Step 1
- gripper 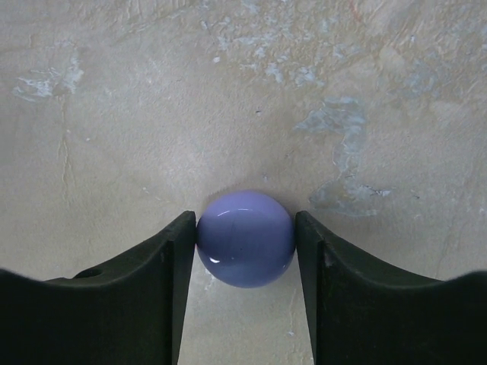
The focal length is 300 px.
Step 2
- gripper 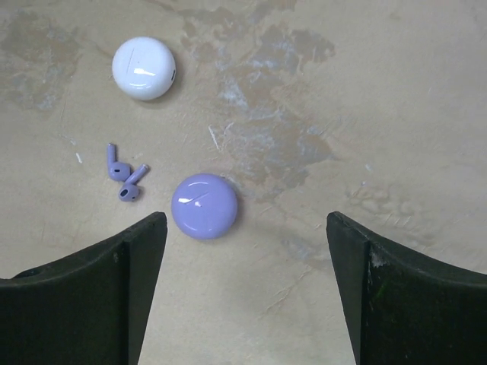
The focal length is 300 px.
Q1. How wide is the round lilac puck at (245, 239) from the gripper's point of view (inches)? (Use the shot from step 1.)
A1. 1.8 inches

